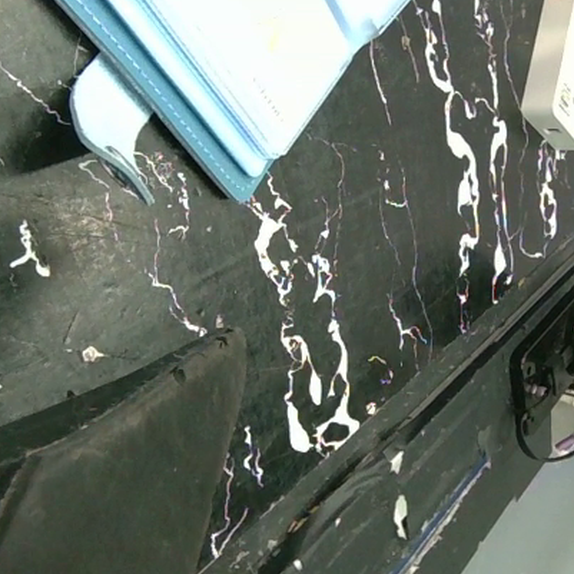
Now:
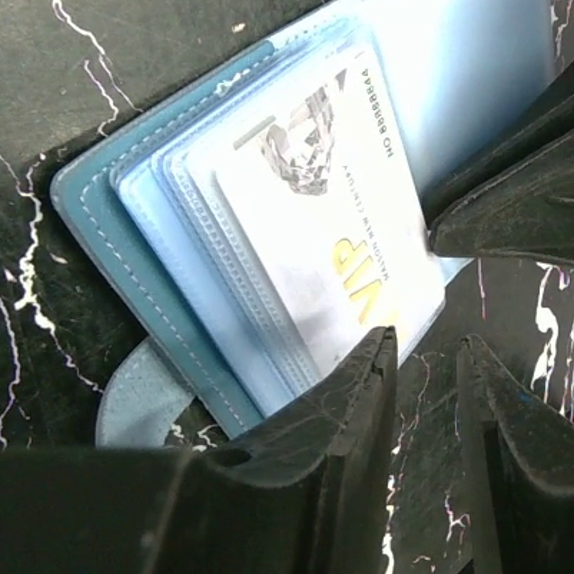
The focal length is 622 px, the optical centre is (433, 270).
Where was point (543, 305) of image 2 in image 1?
[452, 129]
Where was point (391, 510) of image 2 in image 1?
[332, 295]
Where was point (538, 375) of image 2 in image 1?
[463, 202]
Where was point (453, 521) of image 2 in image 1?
[402, 330]
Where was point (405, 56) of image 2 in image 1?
out of view
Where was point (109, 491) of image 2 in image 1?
on the gripper
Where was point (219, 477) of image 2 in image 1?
on the gripper
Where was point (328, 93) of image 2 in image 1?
out of view
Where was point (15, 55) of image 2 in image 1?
out of view
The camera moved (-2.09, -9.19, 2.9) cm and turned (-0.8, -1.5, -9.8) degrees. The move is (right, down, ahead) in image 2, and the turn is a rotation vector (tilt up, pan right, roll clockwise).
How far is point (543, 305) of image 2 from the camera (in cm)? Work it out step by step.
Same point in image 1: (452, 129)
Lens distortion: small
Corrected for the turn = (452, 129) rotated by (0.8, 1.5, 9.8) degrees = (493, 126)
Shift in y = 126 - 305 = -179 px
Pixels from centre = 126 - 270 = -144 px
Depth = (focal length · move down - pixels from centre · move ahead) / shift = (622 · (-9.19) - (-144) · 2.9) / (-179) = (-5716.18 - (-417.6)) / (-179) = -5298.58 / (-179) = 29.6 cm
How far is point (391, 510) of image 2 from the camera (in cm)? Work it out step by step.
Same point in image 1: (332, 295)
Lens distortion: small
Corrected for the turn = (332, 295) rotated by (0.8, 1.5, 9.8) degrees = (347, 270)
Shift in y = 270 - 510 = -240 px
Pixels from centre = 270 - 270 = 0 px
Depth = (focal length · move down - pixels from centre · move ahead) / shift = (622 · (-9.19) - 0 · 2.9) / (-240) = (-5716.18 - 0) / (-240) = -5716.18 / (-240) = 23.8 cm
